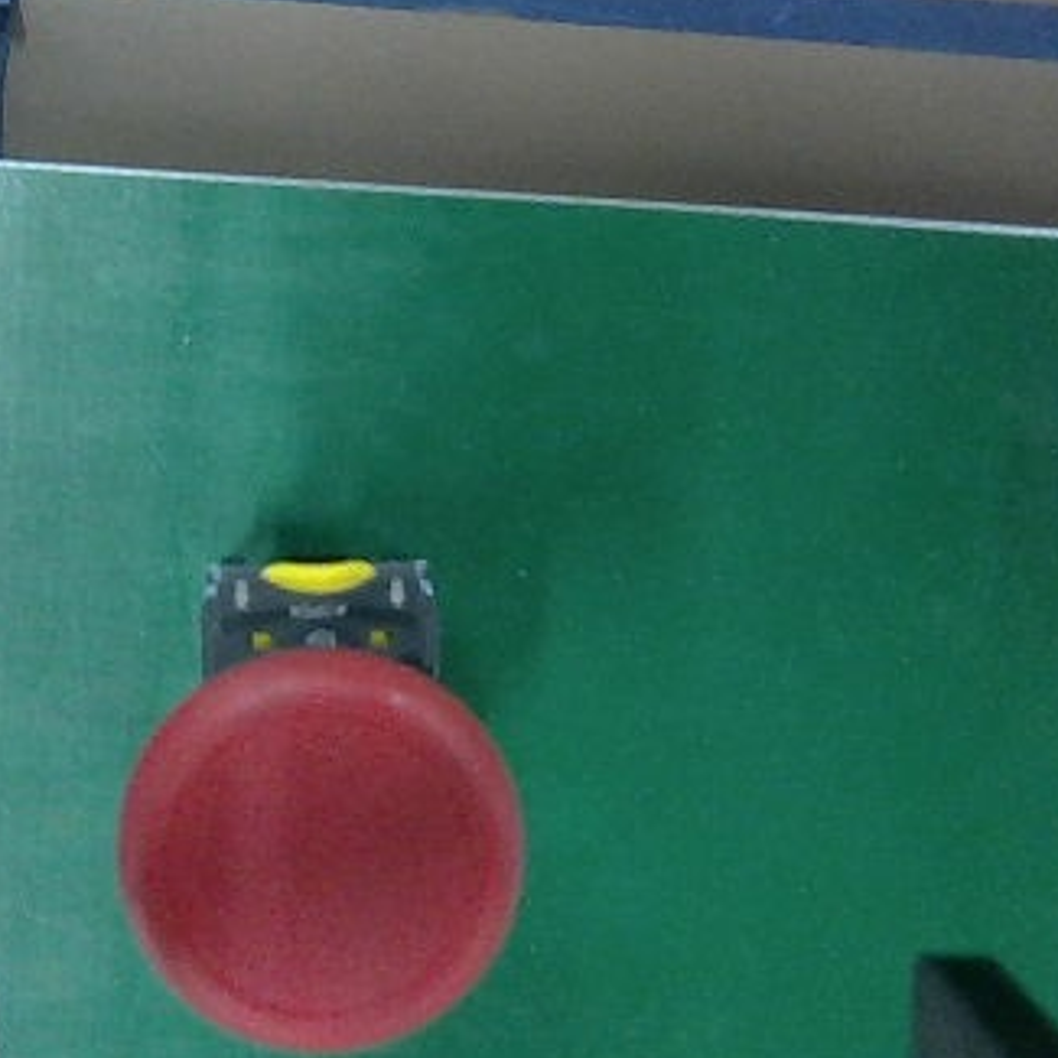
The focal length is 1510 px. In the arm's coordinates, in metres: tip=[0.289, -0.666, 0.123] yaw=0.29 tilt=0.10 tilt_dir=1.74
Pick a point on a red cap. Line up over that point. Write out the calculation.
Red cap: pixel (317, 825)
Spot straight below the gripper: (426, 928)
Offset right in the image: about -0.013 m
Offset up in the image: about 0.012 m
Image right, in the arm's axes = (cos(yaw), sin(yaw)) = (cos(0.29), sin(0.29)) = (0.958, 0.286)
Image up, in the arm's axes = (-sin(yaw), cos(yaw)) = (-0.286, 0.958)
Move = offset right * image right + offset up * image up = -0.013 * (0.958, 0.286) + 0.012 * (-0.286, 0.958) = (-0.016, 0.008) m
Target = tip + move = (0.289, -0.666) + (-0.016, 0.008) = (0.273, -0.658) m
Distance to move = sqrt((-0.016)^2 + 0.008^2) = 0.018 m
Lined up already (within 0.02 m)? 0.018 < 0.02, so yes
